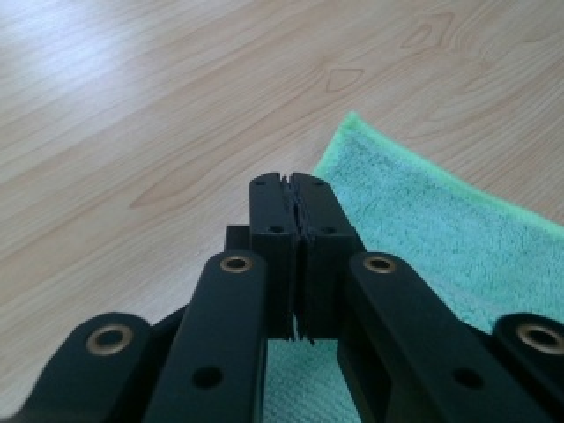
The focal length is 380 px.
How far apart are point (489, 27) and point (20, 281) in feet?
1.041

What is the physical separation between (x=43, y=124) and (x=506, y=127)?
0.249m

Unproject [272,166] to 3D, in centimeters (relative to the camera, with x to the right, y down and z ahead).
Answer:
(-0.5, -2.2, 18.7)

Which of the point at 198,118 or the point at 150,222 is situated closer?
the point at 150,222

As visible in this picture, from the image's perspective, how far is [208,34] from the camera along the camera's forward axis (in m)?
0.232

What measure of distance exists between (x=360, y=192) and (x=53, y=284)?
0.137m

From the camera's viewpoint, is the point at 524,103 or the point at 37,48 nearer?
the point at 37,48

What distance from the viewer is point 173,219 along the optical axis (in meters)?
0.167

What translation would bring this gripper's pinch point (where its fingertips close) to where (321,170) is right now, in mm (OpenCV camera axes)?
(20, -15, 77)

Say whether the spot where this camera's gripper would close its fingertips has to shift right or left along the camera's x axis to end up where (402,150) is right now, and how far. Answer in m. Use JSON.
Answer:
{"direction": "right", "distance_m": 0.062}

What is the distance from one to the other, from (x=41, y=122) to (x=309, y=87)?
0.143 metres

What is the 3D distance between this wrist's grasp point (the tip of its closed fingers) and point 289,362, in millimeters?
60

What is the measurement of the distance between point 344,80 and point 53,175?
16.4cm

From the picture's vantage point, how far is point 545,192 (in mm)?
201

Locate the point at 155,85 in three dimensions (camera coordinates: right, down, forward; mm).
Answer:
(-69, -69, 206)

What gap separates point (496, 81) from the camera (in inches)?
9.51

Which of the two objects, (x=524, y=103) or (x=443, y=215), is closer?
(x=443, y=215)

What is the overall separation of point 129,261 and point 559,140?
0.778 ft

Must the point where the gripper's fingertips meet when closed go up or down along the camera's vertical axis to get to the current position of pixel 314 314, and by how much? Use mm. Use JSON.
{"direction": "down", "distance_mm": 27}

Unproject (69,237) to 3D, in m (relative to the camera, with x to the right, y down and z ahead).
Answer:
(-0.090, 0.011, 0.157)

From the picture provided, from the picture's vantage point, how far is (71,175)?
17.1 centimetres

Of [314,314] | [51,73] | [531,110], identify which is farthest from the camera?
[531,110]

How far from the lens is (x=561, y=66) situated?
25.8 centimetres

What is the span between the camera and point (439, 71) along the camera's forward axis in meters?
0.240

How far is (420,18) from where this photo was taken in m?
0.267

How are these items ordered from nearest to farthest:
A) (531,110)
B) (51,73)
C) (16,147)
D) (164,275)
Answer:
(164,275) → (16,147) → (51,73) → (531,110)

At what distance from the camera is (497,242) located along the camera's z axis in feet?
0.597
